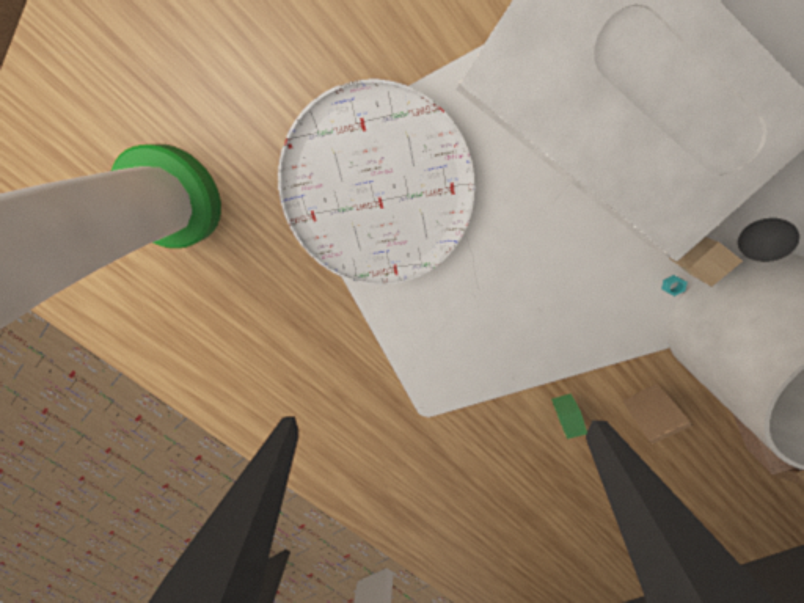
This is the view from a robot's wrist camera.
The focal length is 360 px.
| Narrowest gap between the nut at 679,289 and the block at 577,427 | 13.8cm |
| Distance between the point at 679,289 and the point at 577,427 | 16.6cm |
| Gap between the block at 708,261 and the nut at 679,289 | 0.6cm |
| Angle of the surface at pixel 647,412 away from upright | 0 degrees |
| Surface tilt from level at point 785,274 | 90 degrees |
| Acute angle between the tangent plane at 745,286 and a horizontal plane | 90 degrees |
